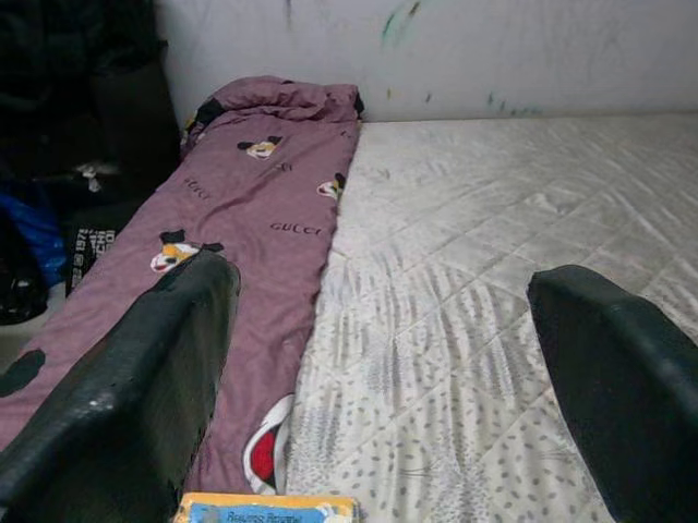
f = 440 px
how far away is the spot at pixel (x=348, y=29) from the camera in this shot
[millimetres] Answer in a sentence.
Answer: The camera is separated from the spot at pixel (x=348, y=29) by 1239 millimetres.
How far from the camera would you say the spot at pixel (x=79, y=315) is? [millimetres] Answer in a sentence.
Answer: The spot at pixel (x=79, y=315) lies at roughly 659 millimetres from the camera.
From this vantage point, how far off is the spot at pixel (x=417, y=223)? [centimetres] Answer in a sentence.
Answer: The spot at pixel (x=417, y=223) lies at roughly 84.4 centimetres from the camera.
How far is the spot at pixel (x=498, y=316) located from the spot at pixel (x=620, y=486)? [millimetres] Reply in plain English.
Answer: Straight-line distance, the spot at pixel (x=498, y=316) to the spot at pixel (x=620, y=486): 579 millimetres.
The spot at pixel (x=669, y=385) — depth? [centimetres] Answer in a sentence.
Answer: The distance from the camera to the spot at pixel (x=669, y=385) is 6.1 centimetres.
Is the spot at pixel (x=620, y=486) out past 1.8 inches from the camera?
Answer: yes
